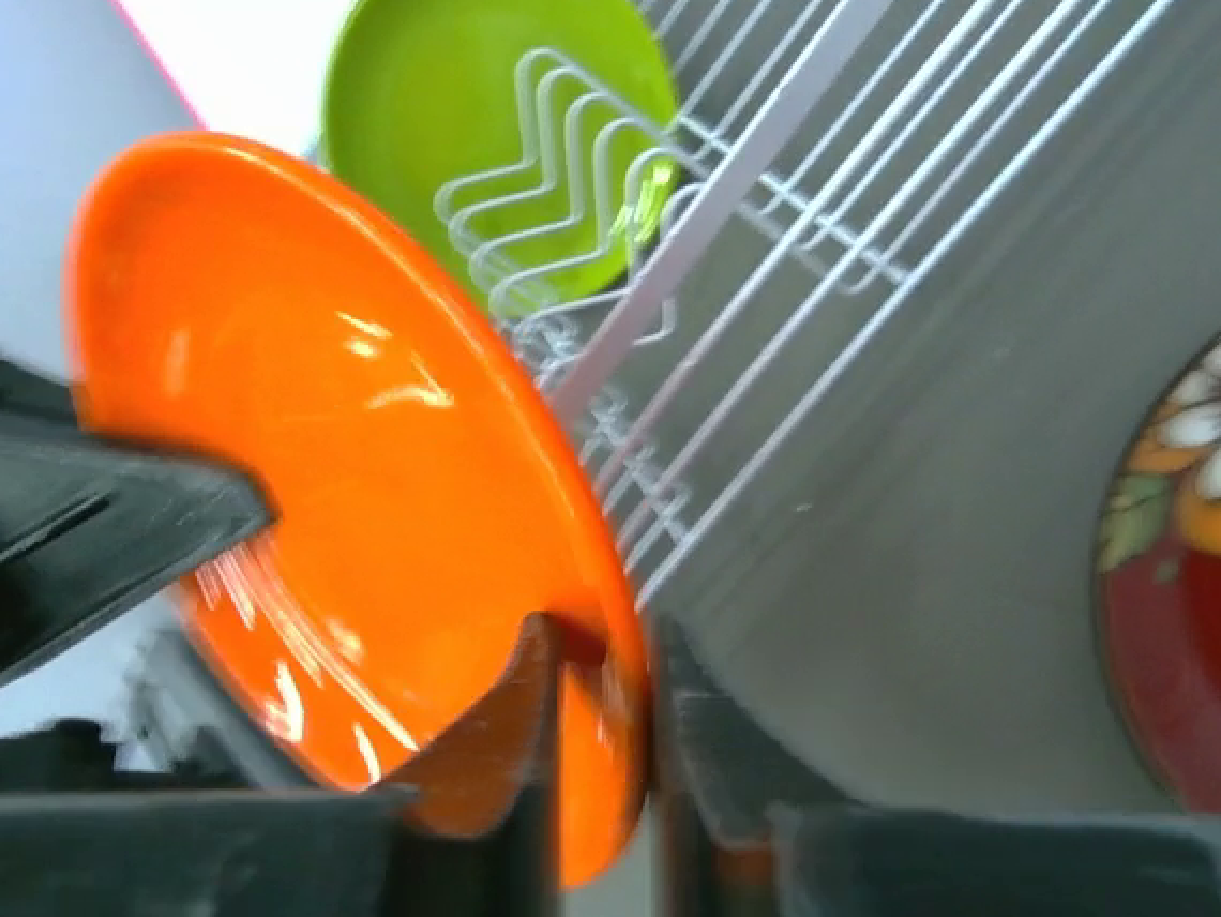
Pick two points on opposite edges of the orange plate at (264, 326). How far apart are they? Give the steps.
Physical size ≈ 14.1 cm
Edges: (135, 149), (592, 874)
Size in pixels = √((592 − 135)² + (874 − 149)²) = 857 px
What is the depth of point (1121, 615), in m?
0.194
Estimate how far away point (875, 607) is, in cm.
25.8
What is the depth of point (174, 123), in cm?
69.0
